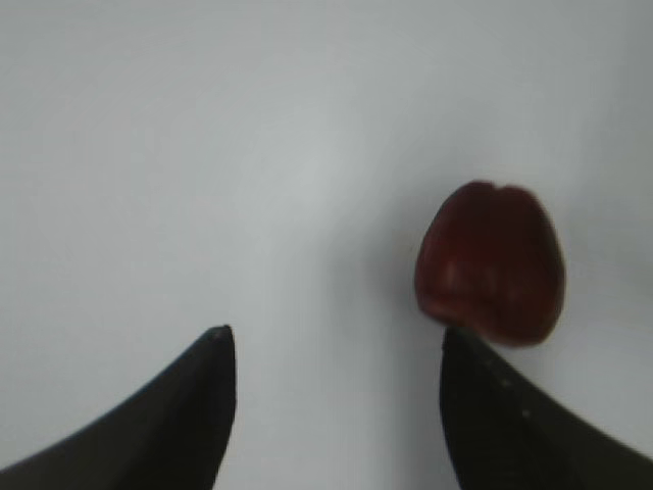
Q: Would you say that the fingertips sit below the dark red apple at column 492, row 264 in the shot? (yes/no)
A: yes
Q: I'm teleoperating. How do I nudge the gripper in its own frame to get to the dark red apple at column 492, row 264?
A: right 7.2 centimetres; down 2.3 centimetres; forward 11.0 centimetres
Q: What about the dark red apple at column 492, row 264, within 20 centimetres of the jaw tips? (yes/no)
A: yes
